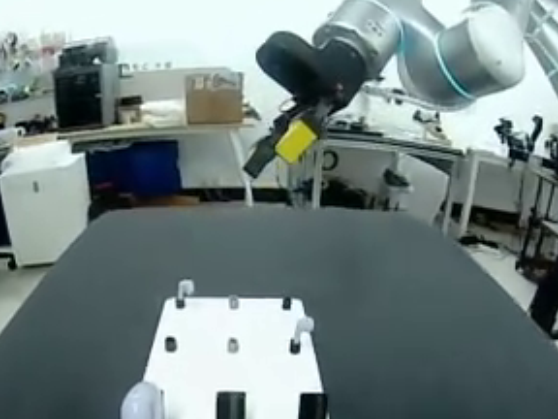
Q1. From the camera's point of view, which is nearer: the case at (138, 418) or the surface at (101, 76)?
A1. The case at (138, 418).

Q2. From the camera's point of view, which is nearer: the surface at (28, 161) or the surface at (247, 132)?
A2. The surface at (28, 161).

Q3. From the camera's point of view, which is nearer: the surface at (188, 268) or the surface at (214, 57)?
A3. The surface at (188, 268).

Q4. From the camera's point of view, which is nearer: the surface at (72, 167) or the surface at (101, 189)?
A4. The surface at (72, 167).

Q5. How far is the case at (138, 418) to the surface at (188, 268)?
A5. ~1.1 feet.

